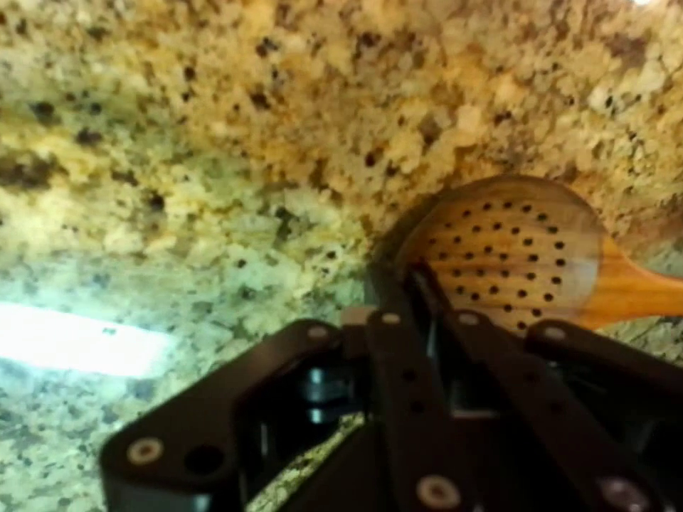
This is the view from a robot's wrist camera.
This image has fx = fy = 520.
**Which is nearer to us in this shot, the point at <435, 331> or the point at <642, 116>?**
the point at <435, 331>

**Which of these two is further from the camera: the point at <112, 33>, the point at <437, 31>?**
the point at <437, 31>

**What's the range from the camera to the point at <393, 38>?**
around 15.6cm

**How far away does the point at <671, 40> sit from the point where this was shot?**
around 19.5cm

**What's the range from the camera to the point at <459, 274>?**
around 18.1cm

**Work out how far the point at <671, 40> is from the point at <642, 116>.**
around 2.7cm

